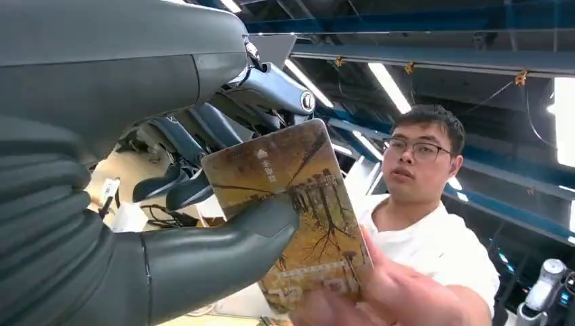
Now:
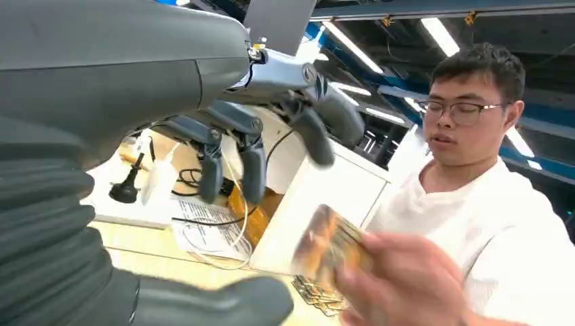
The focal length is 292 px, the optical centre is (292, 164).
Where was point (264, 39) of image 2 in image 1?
hidden
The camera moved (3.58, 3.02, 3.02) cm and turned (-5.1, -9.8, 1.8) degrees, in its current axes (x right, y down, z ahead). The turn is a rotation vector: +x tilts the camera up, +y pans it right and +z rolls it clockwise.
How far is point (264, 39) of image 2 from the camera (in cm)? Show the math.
In image 1: hidden, so can't triangulate
Depth ~ 64.8 cm
